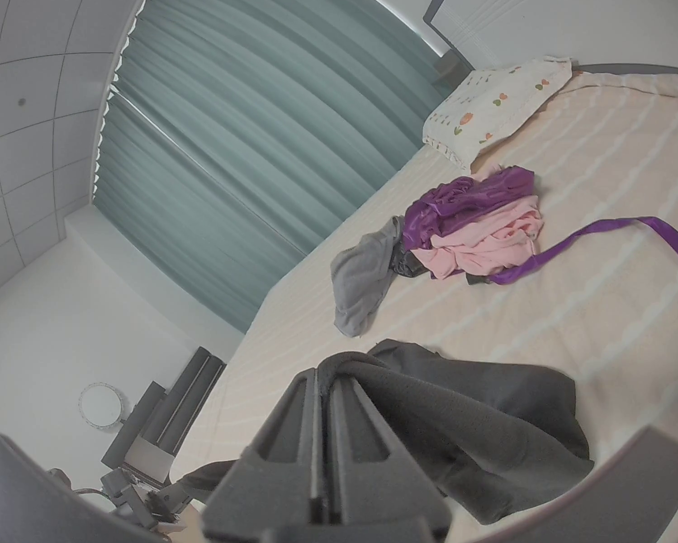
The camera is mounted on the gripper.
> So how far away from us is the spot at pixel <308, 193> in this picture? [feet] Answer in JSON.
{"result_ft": 5.4}
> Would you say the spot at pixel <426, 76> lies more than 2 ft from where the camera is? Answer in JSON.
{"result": true}
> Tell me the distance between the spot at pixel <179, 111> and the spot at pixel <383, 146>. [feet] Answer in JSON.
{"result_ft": 5.3}
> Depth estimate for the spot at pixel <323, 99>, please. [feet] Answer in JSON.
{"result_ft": 4.1}
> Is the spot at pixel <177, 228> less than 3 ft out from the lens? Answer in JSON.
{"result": false}
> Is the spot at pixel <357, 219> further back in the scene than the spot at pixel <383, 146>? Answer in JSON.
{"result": false}
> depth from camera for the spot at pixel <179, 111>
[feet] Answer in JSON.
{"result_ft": 4.4}
